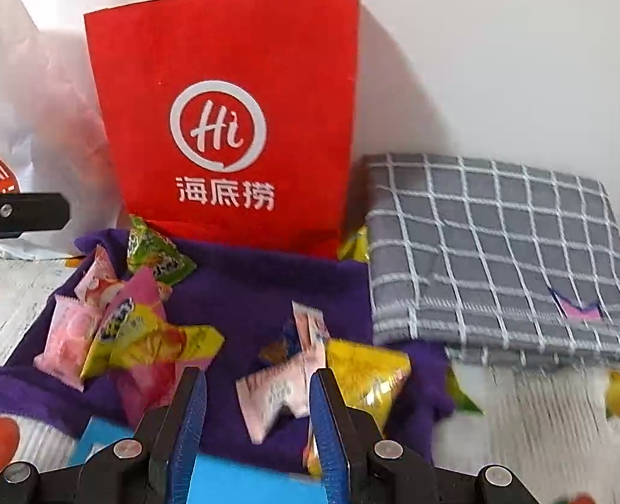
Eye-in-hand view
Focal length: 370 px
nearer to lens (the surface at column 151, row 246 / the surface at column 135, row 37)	The surface at column 135, row 37
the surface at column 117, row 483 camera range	6 centimetres
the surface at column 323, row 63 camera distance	26 centimetres
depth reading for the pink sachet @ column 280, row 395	24 centimetres
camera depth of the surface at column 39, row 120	28 centimetres
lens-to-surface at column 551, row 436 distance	25 centimetres
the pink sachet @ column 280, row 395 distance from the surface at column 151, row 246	18 centimetres
